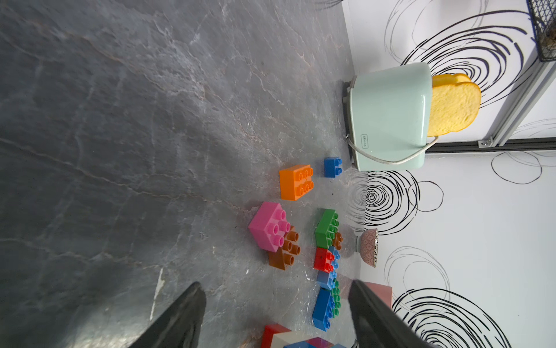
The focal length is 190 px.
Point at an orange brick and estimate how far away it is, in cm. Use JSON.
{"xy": [296, 180], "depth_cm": 21.6}
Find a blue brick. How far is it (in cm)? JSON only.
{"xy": [333, 162], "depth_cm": 34.7}
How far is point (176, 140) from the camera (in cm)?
11.8
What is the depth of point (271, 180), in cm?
20.8
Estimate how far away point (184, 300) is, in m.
0.078
